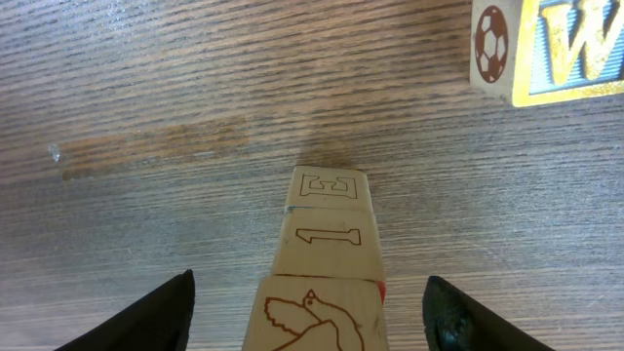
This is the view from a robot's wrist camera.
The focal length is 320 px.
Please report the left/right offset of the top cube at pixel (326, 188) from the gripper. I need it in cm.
0.6 to the right
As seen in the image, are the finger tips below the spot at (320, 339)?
no
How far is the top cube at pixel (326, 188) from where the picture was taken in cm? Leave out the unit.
11.6
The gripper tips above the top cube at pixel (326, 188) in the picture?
no
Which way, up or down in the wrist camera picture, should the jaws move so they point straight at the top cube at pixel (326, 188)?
up
